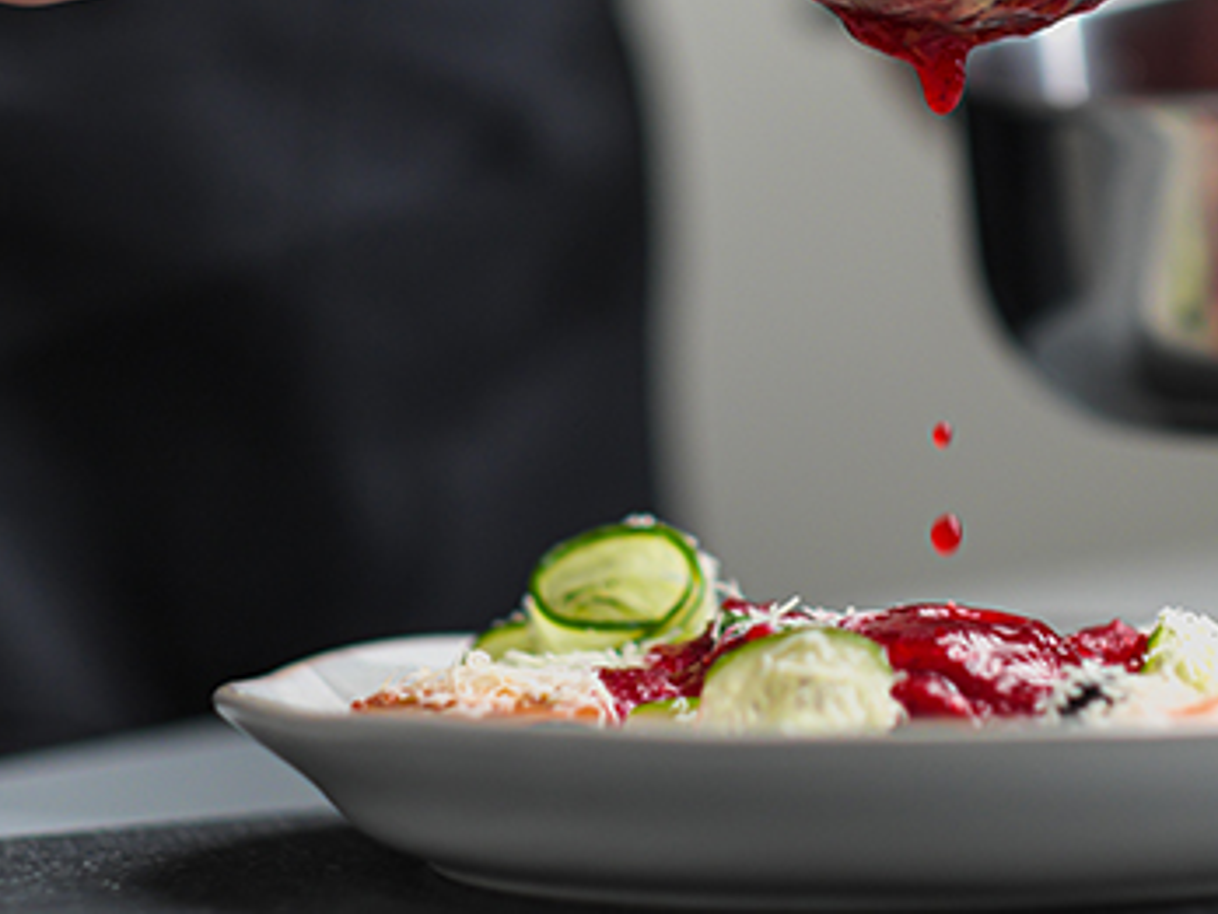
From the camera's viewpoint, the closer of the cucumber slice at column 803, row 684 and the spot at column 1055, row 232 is the cucumber slice at column 803, row 684.
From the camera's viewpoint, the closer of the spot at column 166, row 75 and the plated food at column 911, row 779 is the plated food at column 911, row 779.
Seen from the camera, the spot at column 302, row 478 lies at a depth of 0.98 m.
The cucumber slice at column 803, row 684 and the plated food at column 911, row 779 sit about 0.04 m from each other.
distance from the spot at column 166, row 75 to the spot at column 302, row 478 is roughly 0.13 m
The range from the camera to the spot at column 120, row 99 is 0.94 m.
